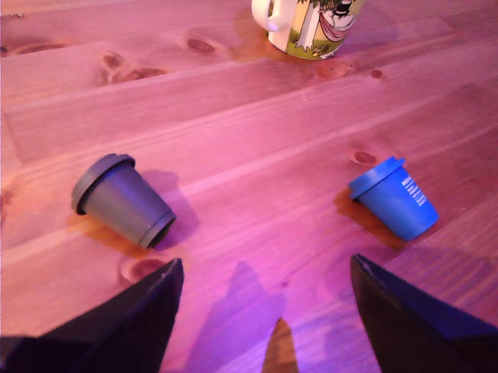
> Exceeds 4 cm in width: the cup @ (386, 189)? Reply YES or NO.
NO.
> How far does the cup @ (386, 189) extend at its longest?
5 cm.
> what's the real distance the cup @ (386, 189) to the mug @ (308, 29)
15 cm.
